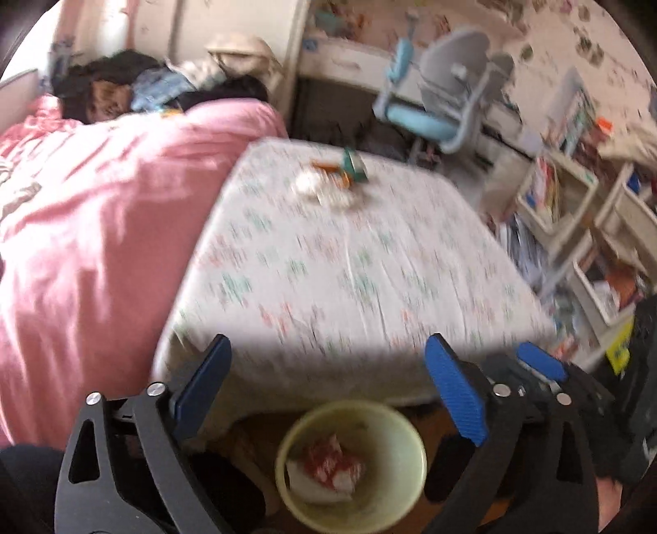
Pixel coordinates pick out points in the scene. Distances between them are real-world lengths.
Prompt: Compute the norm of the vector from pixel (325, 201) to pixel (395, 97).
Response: roughly 969mm

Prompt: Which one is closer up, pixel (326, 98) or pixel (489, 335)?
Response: pixel (489, 335)

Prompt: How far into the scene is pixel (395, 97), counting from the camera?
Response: roughly 960mm

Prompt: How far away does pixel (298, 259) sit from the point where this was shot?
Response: roughly 272mm

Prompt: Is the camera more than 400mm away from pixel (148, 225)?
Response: no

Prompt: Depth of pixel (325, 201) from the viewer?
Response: roughly 369mm

